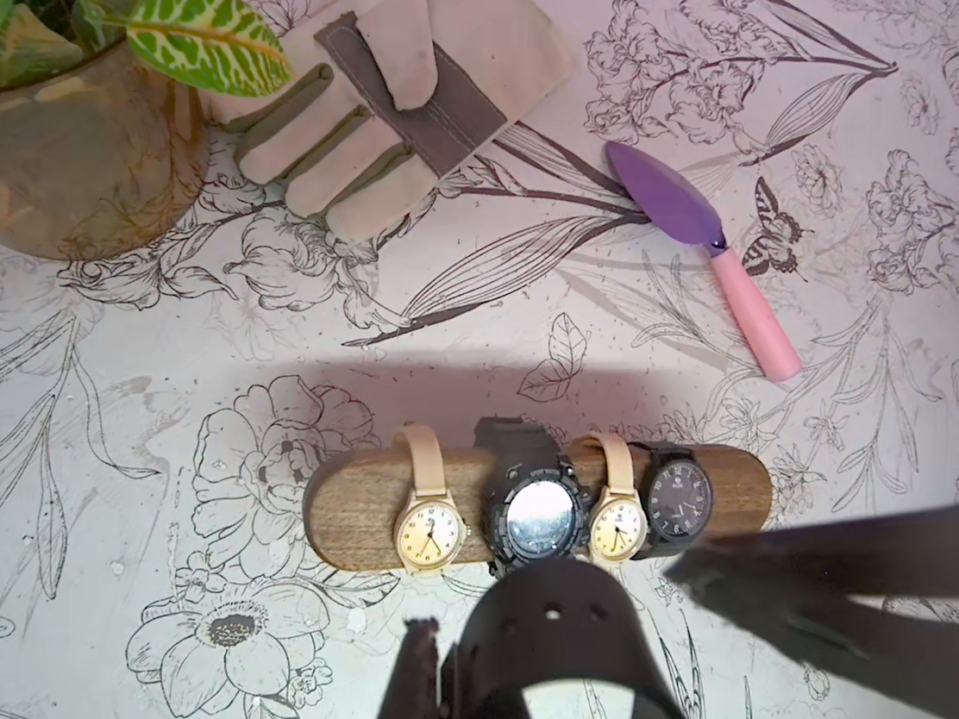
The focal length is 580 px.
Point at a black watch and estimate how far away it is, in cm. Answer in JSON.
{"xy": [532, 493], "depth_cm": 26.9}
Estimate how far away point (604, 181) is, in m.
0.443
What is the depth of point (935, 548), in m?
0.077
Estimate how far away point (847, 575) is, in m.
0.084
